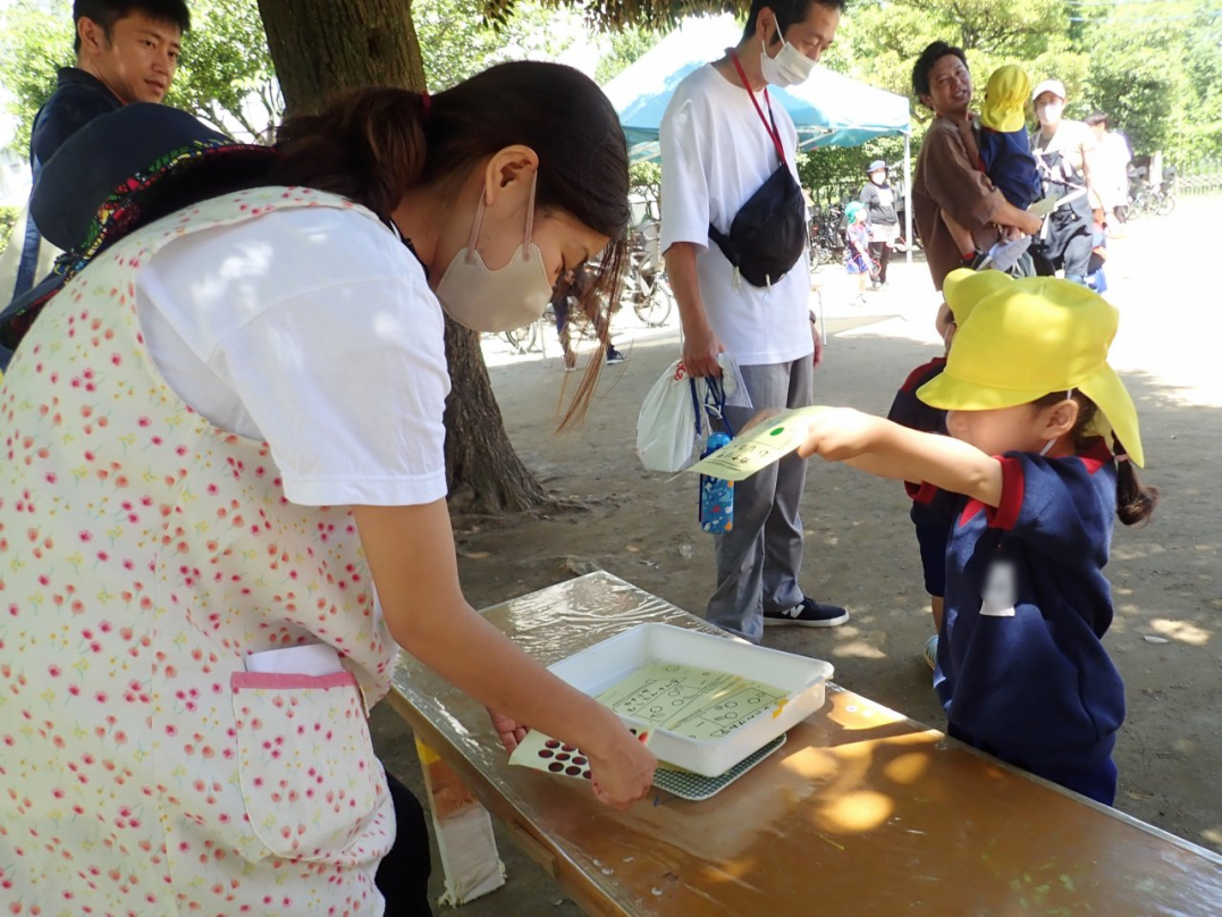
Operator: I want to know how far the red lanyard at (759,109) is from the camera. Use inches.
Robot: Looking through the camera, the red lanyard at (759,109) is about 97.0 inches away.
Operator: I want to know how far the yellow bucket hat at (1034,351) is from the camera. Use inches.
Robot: Looking through the camera, the yellow bucket hat at (1034,351) is about 63.7 inches away.
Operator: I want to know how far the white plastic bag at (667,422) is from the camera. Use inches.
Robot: Looking through the camera, the white plastic bag at (667,422) is about 94.7 inches away.
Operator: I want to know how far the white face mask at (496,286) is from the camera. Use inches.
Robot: Looking through the camera, the white face mask at (496,286) is about 57.3 inches away.
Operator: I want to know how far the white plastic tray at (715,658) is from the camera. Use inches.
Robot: Looking through the camera, the white plastic tray at (715,658) is about 69.7 inches away.
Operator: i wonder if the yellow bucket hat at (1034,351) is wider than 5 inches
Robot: yes
